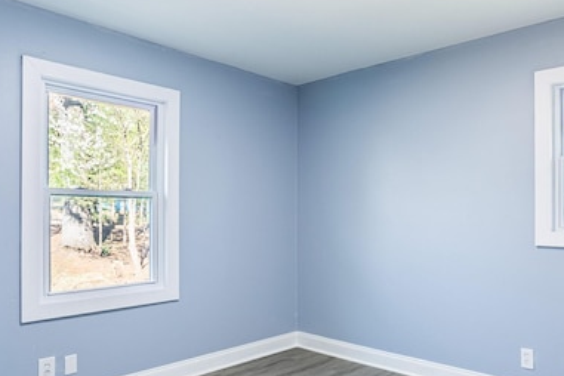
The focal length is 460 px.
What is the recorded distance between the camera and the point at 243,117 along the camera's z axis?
13.5ft

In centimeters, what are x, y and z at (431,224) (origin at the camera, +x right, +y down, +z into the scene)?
(115, 28, 340)

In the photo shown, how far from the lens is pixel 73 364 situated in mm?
3036

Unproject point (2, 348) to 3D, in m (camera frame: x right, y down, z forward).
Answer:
(-1.58, 0.93, 2.79)

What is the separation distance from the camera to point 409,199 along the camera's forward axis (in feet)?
11.7

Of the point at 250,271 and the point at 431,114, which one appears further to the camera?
the point at 250,271

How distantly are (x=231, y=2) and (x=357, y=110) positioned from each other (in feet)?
5.06

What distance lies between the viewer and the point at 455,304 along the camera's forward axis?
320cm

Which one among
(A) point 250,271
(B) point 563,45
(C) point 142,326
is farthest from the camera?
(A) point 250,271

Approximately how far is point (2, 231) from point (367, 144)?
104 inches

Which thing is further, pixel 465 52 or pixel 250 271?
pixel 250 271

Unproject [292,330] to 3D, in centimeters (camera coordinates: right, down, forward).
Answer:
(11, 138, 436)

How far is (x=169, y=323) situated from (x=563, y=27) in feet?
11.1

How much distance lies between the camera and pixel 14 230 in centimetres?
289

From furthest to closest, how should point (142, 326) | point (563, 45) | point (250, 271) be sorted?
1. point (250, 271)
2. point (142, 326)
3. point (563, 45)

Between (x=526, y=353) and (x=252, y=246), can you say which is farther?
(x=252, y=246)

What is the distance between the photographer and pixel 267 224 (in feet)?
13.9

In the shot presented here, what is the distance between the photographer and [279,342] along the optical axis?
4.20m

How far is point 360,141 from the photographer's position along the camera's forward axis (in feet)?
13.0

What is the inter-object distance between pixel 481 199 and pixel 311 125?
1.84 m

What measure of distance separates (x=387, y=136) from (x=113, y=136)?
2066 millimetres

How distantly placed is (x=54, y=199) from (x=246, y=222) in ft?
4.89

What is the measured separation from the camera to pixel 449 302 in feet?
10.6
